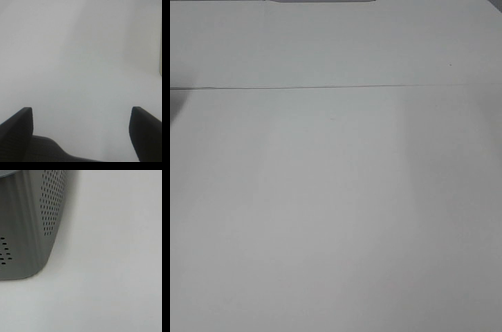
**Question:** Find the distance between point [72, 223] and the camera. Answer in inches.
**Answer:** approx. 19.6 inches

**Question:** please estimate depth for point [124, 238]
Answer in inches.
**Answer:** approx. 18.7 inches

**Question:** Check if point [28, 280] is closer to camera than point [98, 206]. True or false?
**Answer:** true

